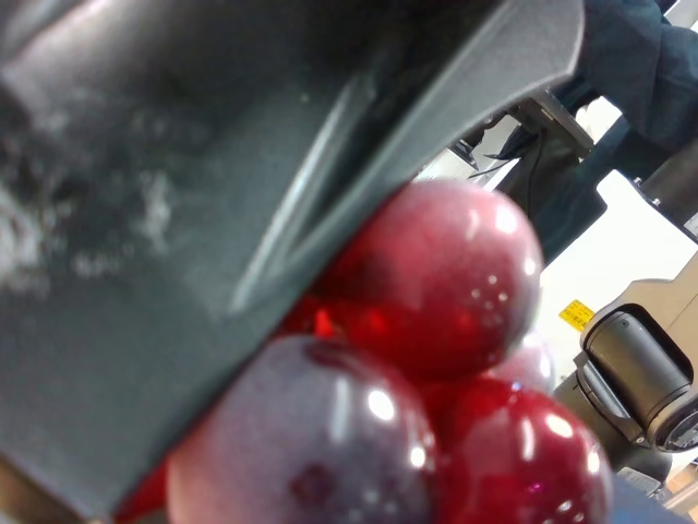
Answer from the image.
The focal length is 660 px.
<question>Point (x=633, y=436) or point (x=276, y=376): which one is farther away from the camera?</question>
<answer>Point (x=633, y=436)</answer>
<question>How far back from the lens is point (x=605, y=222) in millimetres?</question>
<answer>About 769 mm</answer>
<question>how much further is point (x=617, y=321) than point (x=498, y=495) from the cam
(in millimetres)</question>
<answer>About 385 mm</answer>
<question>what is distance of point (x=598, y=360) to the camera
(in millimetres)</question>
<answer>About 464 mm</answer>
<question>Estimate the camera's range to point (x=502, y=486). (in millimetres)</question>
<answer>About 76 mm</answer>
